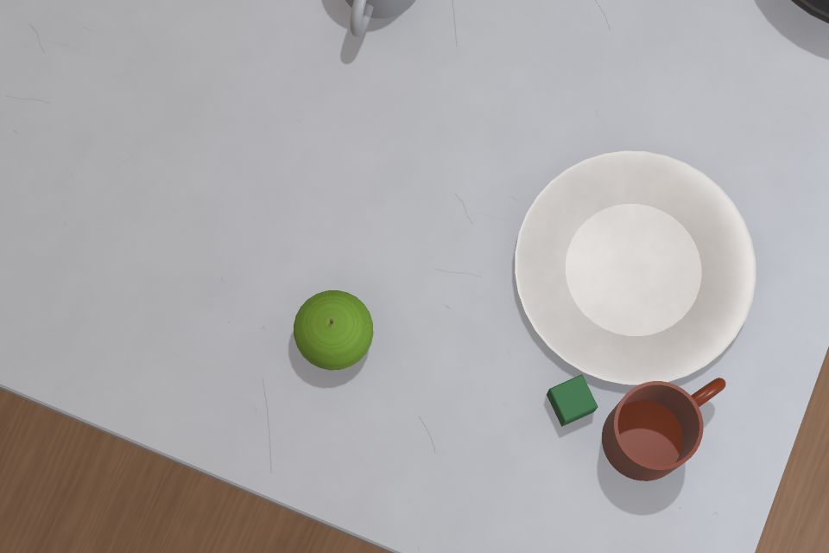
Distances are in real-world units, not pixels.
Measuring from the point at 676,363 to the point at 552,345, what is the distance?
102 mm

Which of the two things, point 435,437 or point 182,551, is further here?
point 182,551

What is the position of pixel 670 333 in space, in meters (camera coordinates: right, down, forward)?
(0.210, 0.047, 1.294)

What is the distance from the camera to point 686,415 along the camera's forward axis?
124.2 cm

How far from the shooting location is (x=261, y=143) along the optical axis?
1.34m

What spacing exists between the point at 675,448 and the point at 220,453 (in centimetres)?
36.8

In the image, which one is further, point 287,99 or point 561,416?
point 287,99

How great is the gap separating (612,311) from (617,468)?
0.13m

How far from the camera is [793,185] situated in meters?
1.33

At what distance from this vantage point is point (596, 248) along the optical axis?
4.307 feet

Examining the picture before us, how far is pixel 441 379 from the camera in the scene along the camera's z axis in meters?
1.29

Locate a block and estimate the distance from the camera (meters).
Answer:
(572, 400), 1.257 meters

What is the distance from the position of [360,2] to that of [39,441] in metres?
0.95

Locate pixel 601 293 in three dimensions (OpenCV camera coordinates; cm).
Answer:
(15.5, 1.4, 130.4)

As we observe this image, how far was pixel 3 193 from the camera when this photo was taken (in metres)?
1.32

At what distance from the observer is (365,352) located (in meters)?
1.26

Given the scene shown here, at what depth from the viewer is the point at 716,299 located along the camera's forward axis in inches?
51.06
